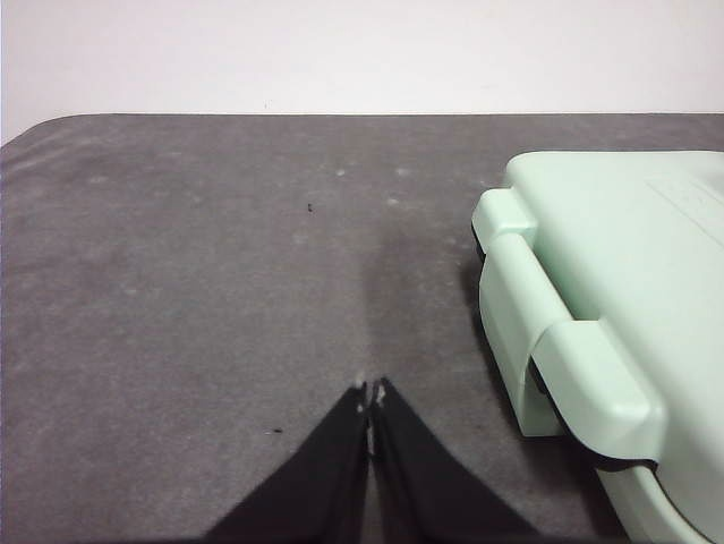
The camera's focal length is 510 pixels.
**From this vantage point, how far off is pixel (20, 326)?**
About 31.7 centimeters.

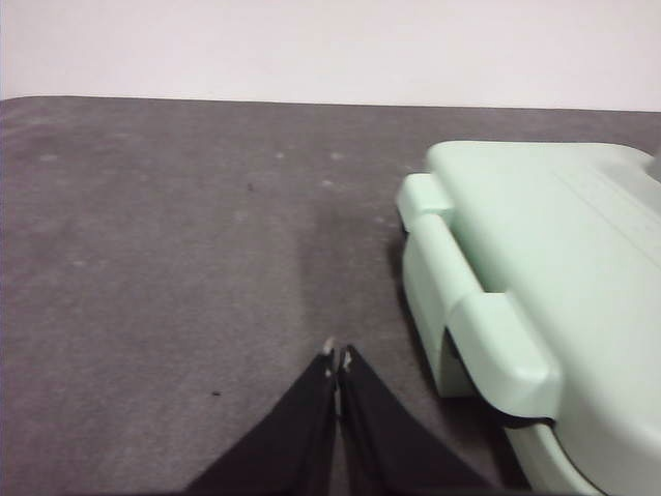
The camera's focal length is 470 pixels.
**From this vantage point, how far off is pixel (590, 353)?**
About 16.7 centimeters.

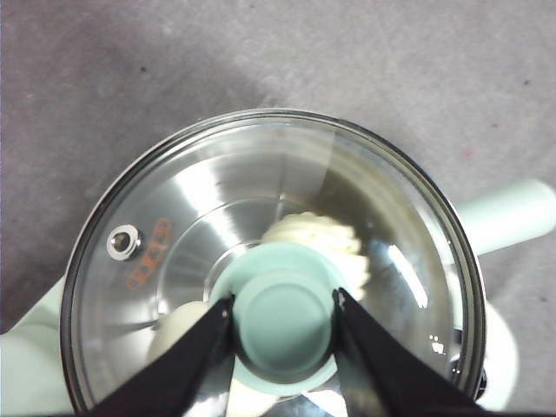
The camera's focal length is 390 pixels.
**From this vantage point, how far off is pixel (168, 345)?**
About 16.8 centimeters.

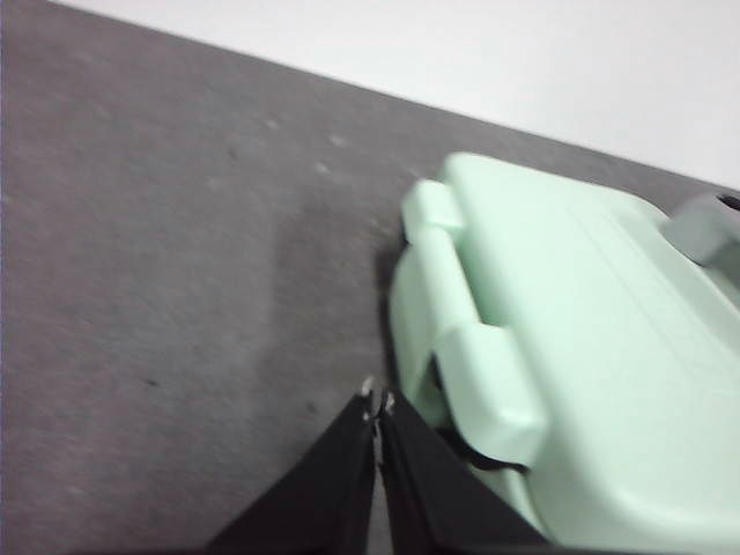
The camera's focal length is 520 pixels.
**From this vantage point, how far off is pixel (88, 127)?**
About 38.8 centimeters.

